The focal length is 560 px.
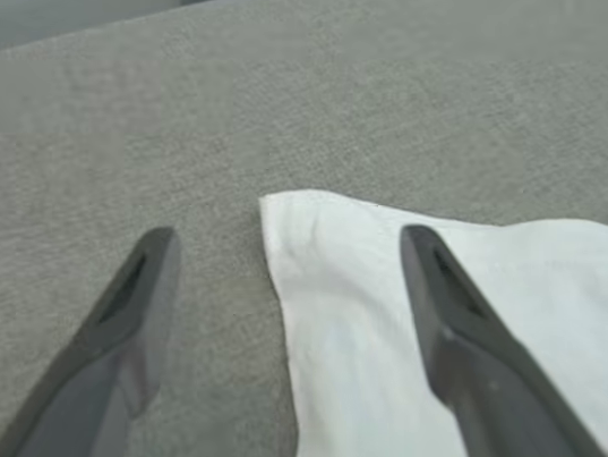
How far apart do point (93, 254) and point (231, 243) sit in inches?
1.74

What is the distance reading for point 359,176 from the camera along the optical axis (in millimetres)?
210

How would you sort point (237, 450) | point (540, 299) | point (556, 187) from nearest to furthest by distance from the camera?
point (237, 450) < point (540, 299) < point (556, 187)

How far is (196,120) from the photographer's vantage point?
211mm

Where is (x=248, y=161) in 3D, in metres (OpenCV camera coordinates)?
(-0.021, -0.025, 0.205)

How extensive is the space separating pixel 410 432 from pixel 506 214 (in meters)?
0.094

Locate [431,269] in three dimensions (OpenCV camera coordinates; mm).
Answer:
(21, 7, 93)

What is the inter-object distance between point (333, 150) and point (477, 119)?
69 mm

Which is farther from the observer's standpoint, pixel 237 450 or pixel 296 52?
pixel 296 52

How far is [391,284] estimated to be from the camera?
0.583 ft

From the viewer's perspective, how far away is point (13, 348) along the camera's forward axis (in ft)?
0.523

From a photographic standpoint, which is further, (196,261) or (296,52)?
(296,52)

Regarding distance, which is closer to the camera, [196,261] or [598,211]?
[196,261]

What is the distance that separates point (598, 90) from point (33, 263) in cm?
25.4

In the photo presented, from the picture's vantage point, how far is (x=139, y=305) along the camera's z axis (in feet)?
0.285

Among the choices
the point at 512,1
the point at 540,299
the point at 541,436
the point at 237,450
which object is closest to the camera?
the point at 541,436

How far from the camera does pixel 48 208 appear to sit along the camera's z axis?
18.3 cm

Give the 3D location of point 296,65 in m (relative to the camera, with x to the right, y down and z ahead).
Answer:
(-0.003, -0.070, 0.235)

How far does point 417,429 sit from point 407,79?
0.147 meters

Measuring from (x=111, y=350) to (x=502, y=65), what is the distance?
0.235 meters

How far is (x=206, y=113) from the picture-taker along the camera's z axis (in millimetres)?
213

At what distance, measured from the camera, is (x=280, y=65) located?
0.234 metres

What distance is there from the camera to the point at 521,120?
0.240 m
